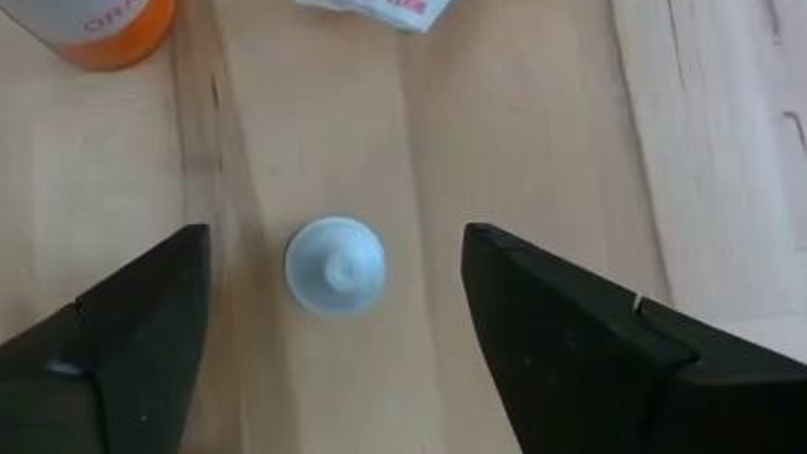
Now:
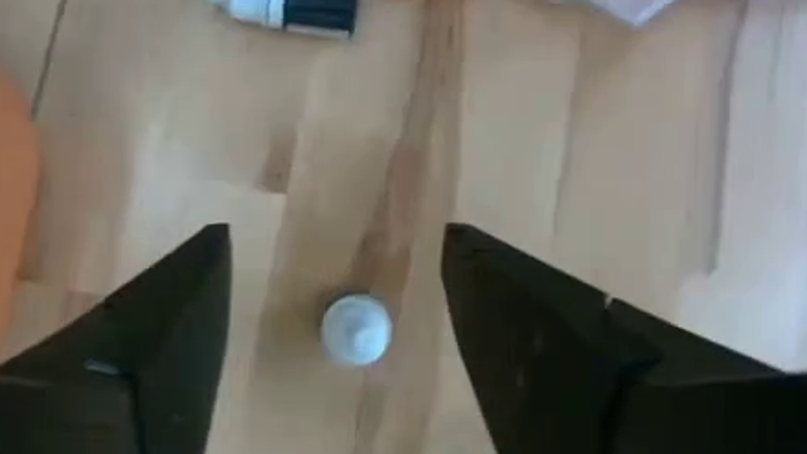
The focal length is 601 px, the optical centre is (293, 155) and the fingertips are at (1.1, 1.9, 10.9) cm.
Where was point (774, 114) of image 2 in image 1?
[692, 70]
